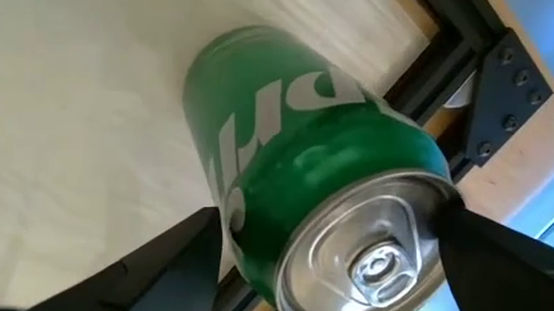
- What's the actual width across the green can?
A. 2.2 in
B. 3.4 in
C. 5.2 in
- A
